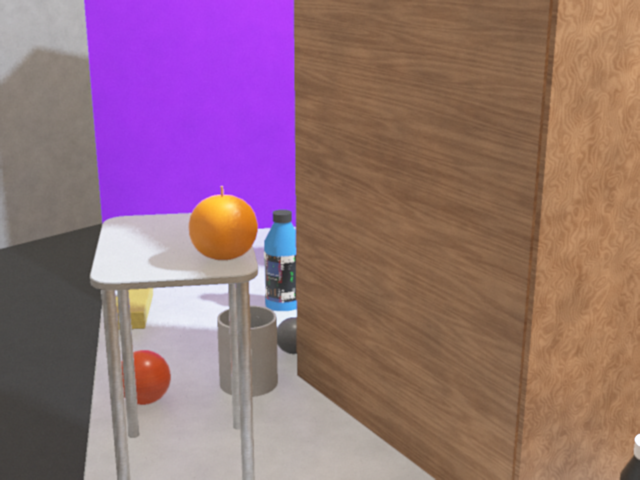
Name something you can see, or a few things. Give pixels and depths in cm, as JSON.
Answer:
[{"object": "bottle", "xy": [280, 263], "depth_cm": 134.8}]

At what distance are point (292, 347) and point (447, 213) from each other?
0.425 m

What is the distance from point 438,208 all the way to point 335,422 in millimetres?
330

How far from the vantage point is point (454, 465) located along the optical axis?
0.916 metres

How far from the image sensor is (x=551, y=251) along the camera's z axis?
776 mm

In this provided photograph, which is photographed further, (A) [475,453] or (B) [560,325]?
(A) [475,453]

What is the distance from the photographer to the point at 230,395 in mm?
1123

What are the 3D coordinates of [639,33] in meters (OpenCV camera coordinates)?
(0.273, -0.176, 0.761)

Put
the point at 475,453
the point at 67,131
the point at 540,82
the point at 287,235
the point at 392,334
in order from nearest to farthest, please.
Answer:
1. the point at 540,82
2. the point at 475,453
3. the point at 392,334
4. the point at 287,235
5. the point at 67,131

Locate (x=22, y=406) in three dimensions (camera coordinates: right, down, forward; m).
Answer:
(-0.952, 0.533, 2.857)

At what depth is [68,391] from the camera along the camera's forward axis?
9.682ft

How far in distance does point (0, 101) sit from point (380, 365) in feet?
11.746

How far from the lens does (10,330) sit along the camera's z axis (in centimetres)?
340.8

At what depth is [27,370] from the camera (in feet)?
10.151

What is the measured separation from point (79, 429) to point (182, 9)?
1.574 m

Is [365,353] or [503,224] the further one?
[365,353]

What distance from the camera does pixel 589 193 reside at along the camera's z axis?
30.81 inches

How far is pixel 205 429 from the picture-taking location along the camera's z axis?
1.045 metres
